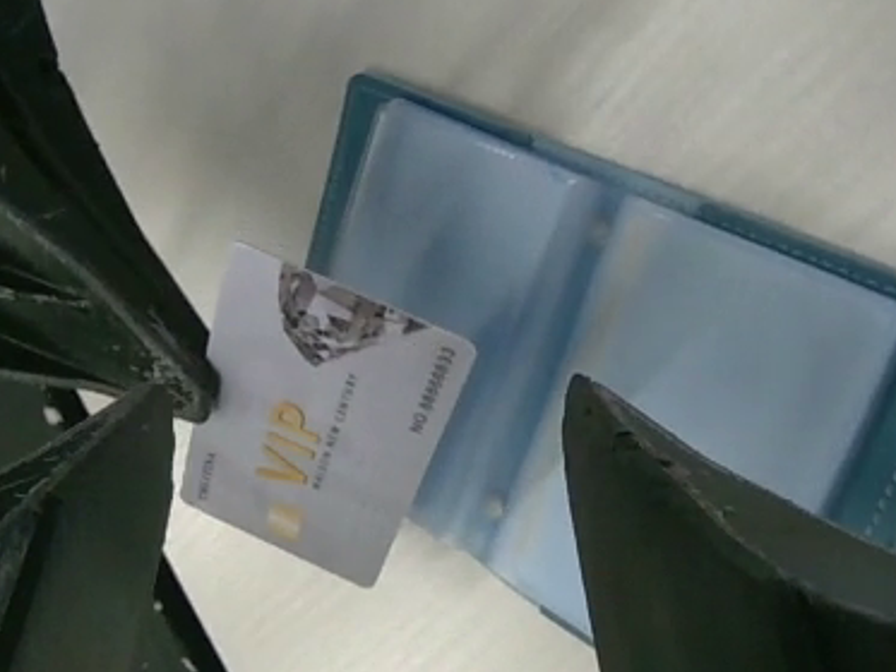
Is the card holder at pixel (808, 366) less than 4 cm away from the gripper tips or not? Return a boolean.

false

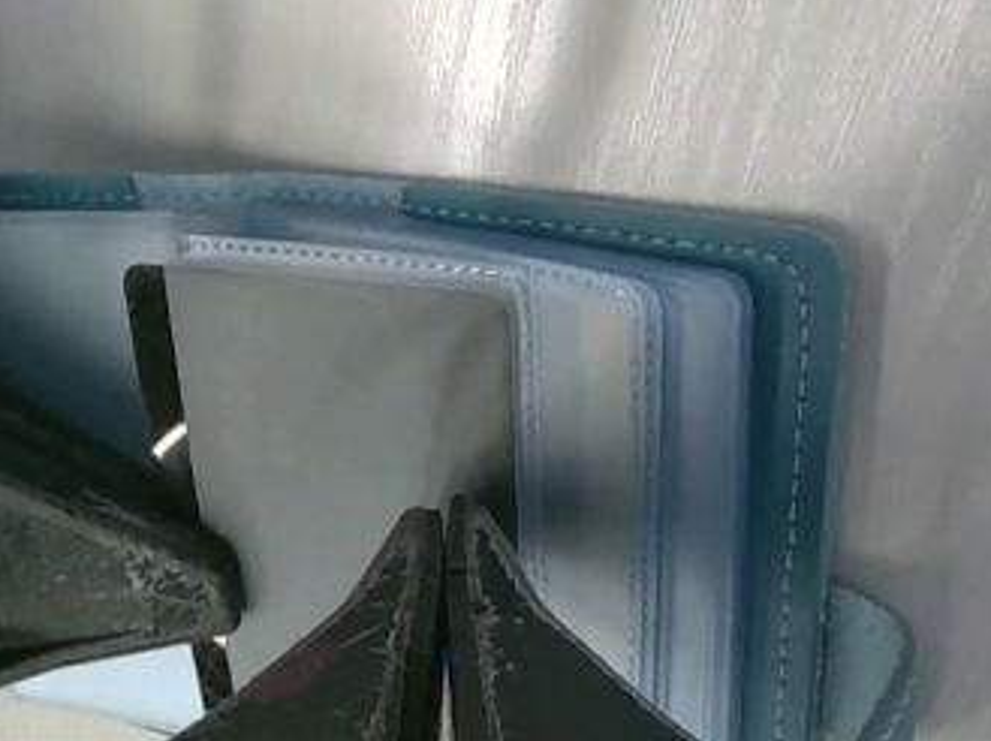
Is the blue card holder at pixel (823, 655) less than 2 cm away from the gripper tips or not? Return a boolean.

false

